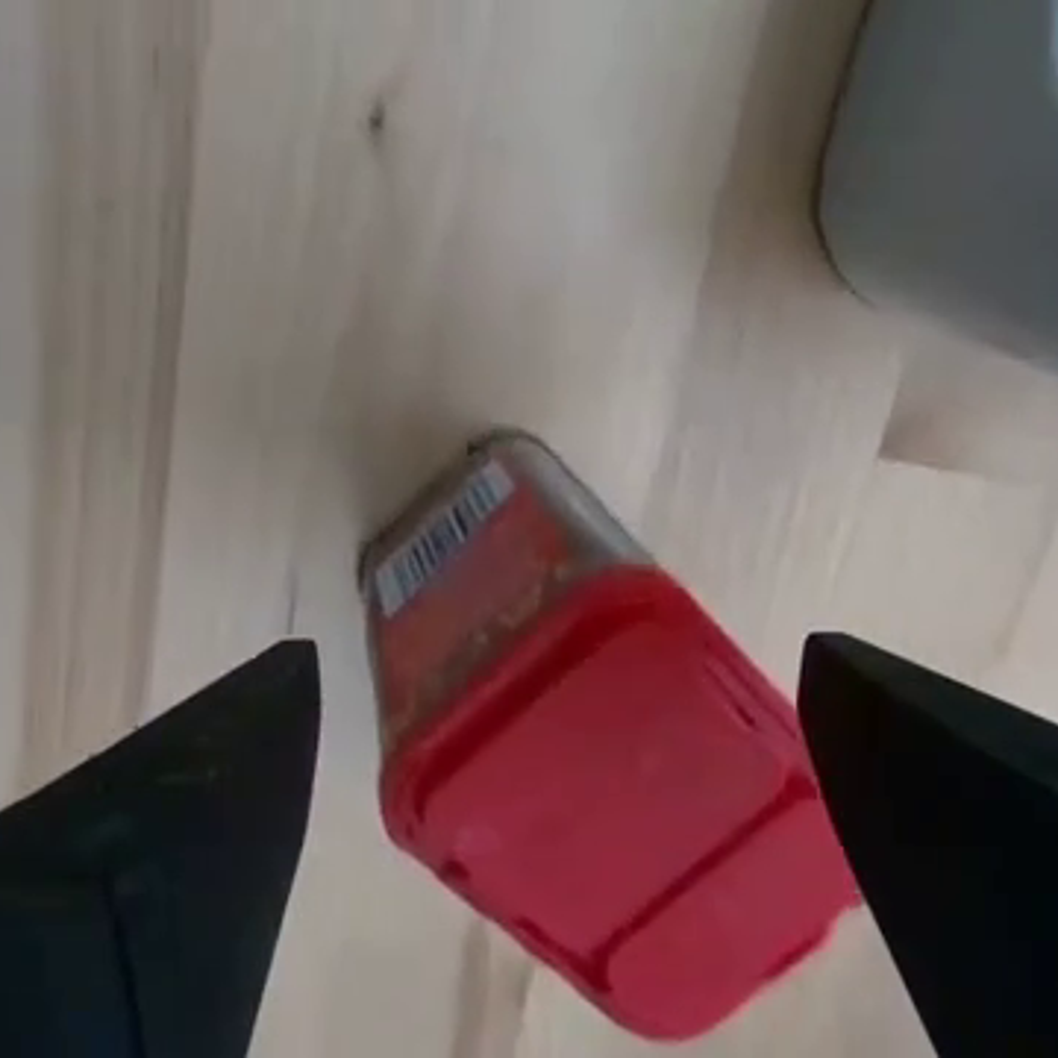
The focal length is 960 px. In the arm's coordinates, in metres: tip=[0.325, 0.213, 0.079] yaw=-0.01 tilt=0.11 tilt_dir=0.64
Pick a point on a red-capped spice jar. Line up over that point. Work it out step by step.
Red-capped spice jar: pixel (589, 771)
Going straight down, the gripper lands at: (552, 677)
Error right in the picture ~ 0.005 m
Error up in the picture ~ -0.012 m
Picture right, in the arm's axes = (cos(yaw), sin(yaw)) = (cos(-0.01), sin(-0.01)) = (1.000, -0.010)
Picture up, in the arm's axes = (-sin(yaw), cos(yaw)) = (0.010, 1.000)
Move = error right * picture right + error up * picture up = 0.005 * (1.000, -0.010) + (-0.012) * (0.010, 1.000) = (0.005, -0.012) m
Goal = tip + move = (0.325, 0.213) + (0.005, -0.012) = (0.330, 0.201) m
Length of the move = sqrt(0.005**2 + (-0.012)**2) = 0.013 m
Already lined up (within 0.02 m)? 0.013 < 0.02, so yes
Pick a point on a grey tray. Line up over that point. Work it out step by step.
Grey tray: pixel (997, 218)
Going straight down, the gripper lands at: (552, 677)
Error right in the picture ~ 0.060 m
Error up in the picture ~ 0.053 m
Picture right, in the arm's axes = (cos(yaw), sin(yaw)) = (cos(-0.01), sin(-0.01)) = (1.000, -0.010)
Picture up, in the arm's axes = (-sin(yaw), cos(yaw)) = (0.010, 1.000)
Move = error right * picture right + error up * picture up = 0.060 * (1.000, -0.010) + 0.053 * (0.010, 1.000) = (0.061, 0.052) m
Goal = tip + move = (0.325, 0.213) + (0.061, 0.052) = (0.386, 0.265) m
Length of the move = sqrt(0.061**2 + 0.052**2) = 0.080 m
Already lined up (within 0.02 m)? 0.080 >= 0.02, so no
